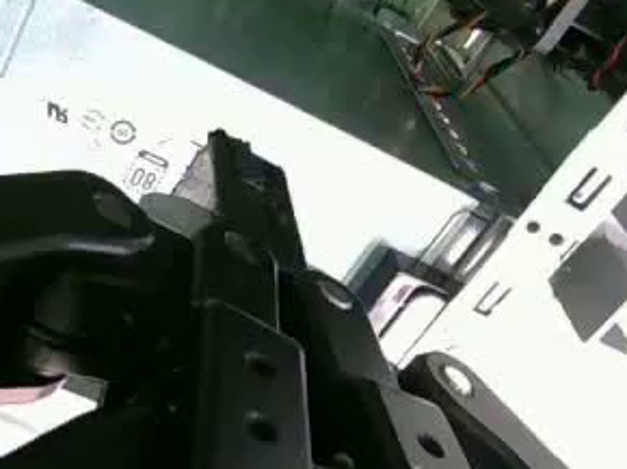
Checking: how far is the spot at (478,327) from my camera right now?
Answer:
0.242 meters
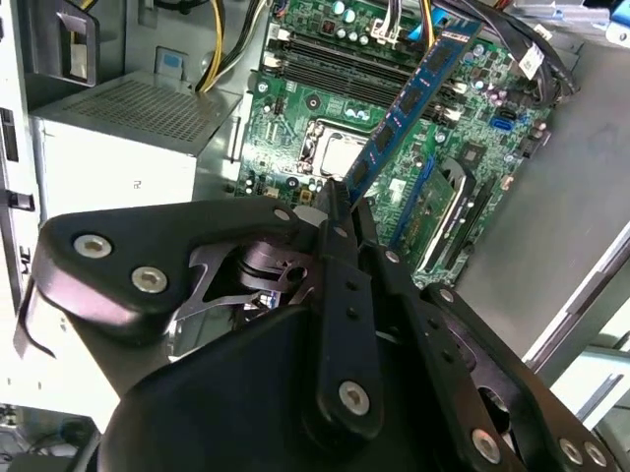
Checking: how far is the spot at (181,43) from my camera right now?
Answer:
0.310 meters
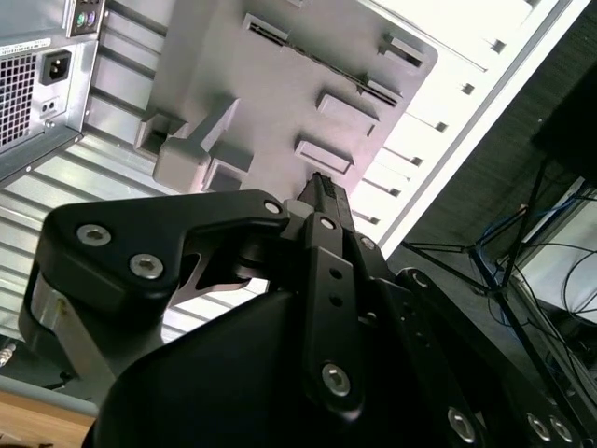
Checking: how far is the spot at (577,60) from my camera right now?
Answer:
1.039 meters
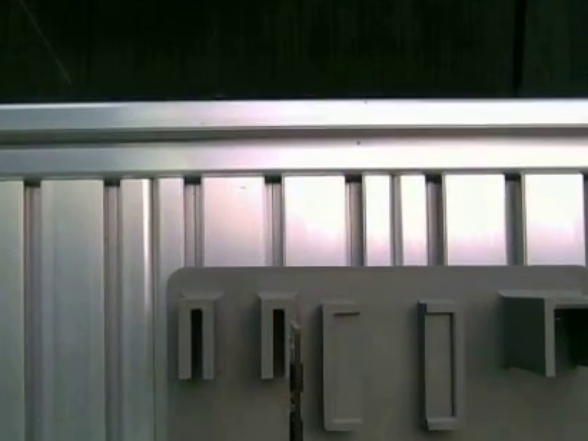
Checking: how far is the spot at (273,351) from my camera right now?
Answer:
0.248 meters
